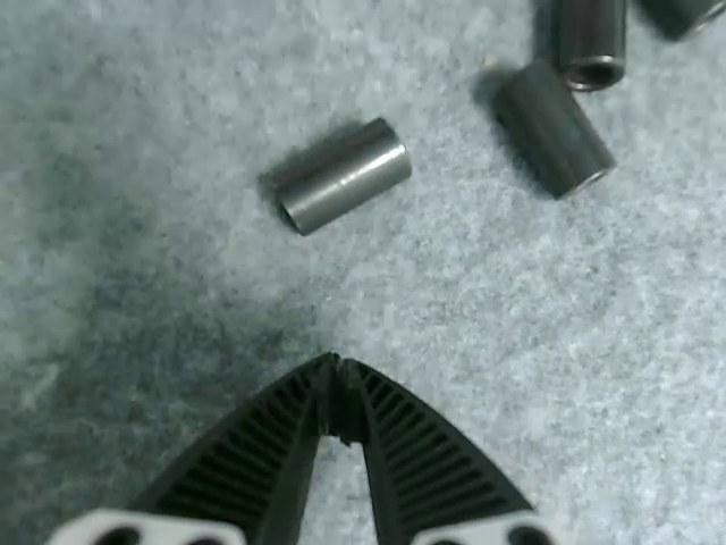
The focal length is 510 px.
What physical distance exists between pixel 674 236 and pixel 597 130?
3.6 centimetres

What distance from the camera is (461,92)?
14.5 centimetres

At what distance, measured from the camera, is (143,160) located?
0.459ft

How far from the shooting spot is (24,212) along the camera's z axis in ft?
0.449

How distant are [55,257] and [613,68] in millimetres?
156

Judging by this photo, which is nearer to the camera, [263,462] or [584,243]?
[263,462]

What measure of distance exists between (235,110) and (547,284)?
0.098 meters

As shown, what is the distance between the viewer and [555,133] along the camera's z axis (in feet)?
0.428

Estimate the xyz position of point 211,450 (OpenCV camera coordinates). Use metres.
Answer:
(-0.029, 0.031, 0.090)

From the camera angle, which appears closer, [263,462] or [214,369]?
[263,462]

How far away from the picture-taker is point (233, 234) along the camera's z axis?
0.138 meters

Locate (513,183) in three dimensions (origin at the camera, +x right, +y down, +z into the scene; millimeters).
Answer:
(38, -25, 142)

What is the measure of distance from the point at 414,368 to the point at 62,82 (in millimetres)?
125

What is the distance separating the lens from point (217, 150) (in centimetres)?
14.1

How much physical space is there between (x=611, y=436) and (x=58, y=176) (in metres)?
0.162

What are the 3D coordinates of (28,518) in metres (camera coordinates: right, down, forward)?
(-0.087, 0.061, 0.126)

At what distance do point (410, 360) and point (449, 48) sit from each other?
0.089 m

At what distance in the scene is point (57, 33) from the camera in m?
0.144

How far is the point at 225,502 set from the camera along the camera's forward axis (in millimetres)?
80

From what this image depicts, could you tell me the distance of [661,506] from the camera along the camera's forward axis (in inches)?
5.15
